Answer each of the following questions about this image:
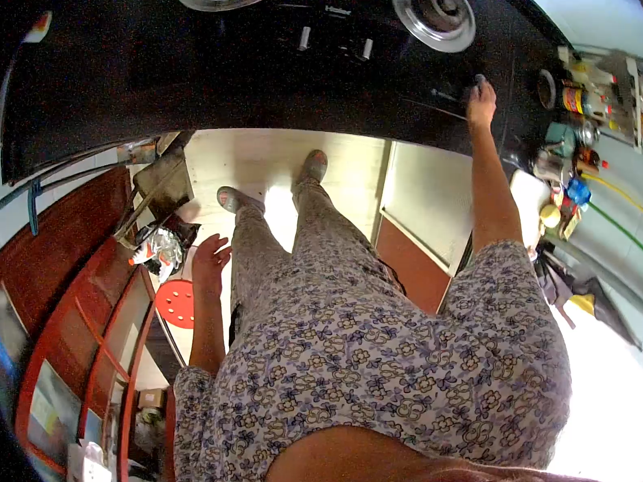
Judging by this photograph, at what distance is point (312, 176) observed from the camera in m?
1.153

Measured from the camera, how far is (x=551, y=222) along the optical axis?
59.7 cm

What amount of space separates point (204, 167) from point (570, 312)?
174.1cm

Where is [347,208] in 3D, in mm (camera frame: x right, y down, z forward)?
(154, -192, 1479)

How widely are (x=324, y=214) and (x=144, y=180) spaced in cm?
95.2

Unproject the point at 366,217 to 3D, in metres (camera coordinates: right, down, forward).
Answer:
(0.267, -0.140, 1.479)

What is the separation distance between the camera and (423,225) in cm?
102.3

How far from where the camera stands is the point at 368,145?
4.339 ft

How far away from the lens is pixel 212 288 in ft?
1.360

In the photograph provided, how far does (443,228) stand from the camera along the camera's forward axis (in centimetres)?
95.2

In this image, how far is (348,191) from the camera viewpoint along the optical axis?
4.645ft

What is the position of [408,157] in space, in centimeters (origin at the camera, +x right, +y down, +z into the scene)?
(40.2, -39.3, 107.2)

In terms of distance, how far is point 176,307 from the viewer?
1.047 meters

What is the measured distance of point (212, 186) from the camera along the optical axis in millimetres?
1161
